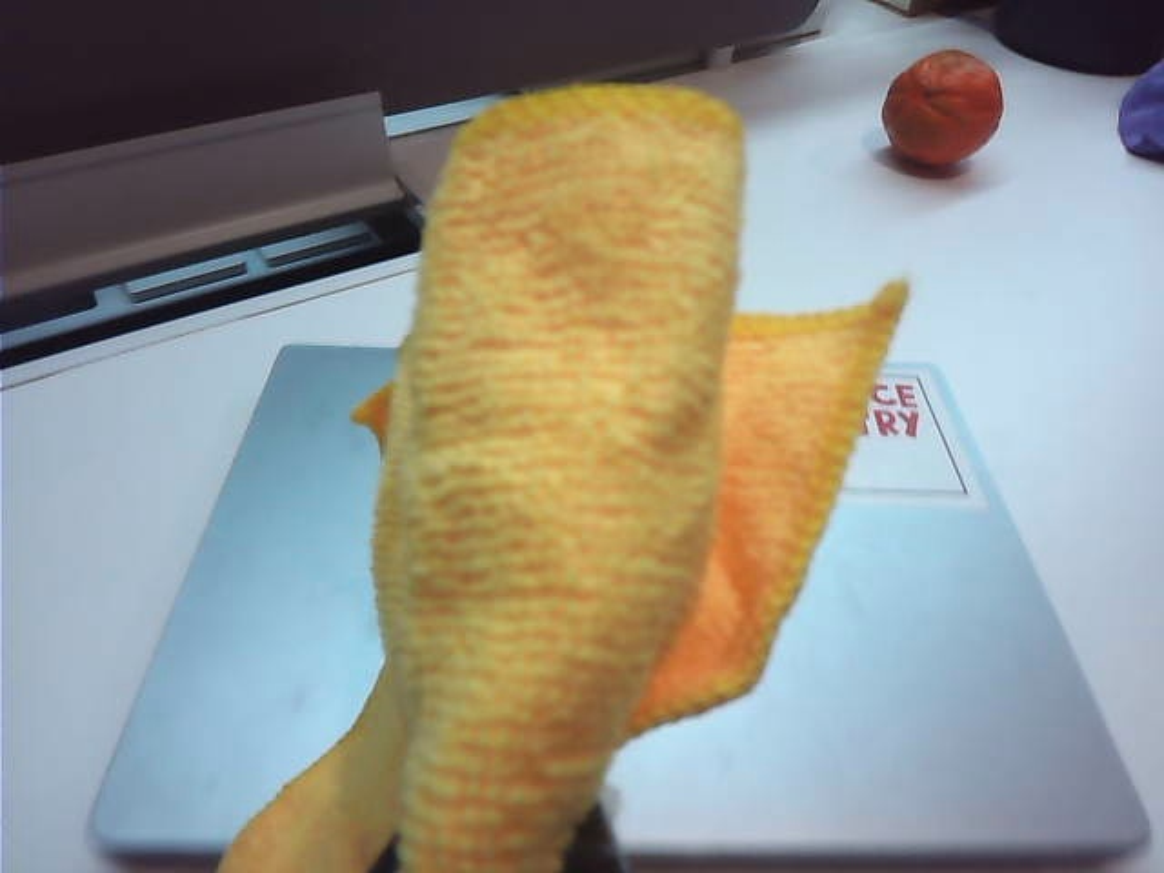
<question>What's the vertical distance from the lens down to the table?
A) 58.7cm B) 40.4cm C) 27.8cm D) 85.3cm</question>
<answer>C</answer>
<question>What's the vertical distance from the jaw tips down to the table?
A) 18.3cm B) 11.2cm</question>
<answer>A</answer>
